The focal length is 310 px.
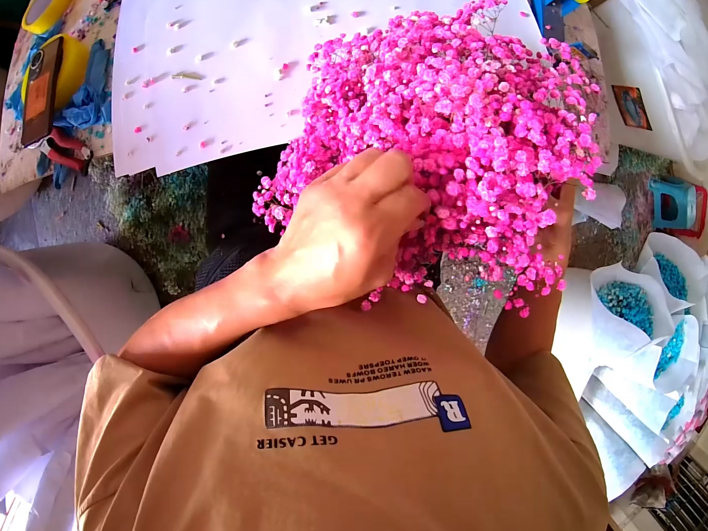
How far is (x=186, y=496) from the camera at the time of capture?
125mm

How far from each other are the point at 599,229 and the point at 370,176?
1803mm

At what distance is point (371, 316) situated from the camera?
0.27m

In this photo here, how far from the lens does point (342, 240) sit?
19.1 cm

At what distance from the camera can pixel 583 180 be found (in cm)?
19.9

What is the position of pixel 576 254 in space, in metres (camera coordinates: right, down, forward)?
(1.127, -0.067, 1.295)

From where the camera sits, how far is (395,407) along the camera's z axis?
191 mm

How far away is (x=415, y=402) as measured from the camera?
0.631 feet

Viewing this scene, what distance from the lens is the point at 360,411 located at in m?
0.19

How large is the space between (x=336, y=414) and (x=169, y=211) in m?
0.93

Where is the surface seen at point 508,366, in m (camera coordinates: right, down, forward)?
(0.208, 0.134, 0.367)

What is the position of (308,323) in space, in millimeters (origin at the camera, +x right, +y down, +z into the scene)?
(-38, 49, 259)

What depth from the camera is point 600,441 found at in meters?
0.79

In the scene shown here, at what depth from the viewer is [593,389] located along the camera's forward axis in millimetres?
897

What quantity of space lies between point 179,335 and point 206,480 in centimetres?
14.3

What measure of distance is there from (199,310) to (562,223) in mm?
371

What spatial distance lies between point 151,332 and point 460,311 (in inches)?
46.55
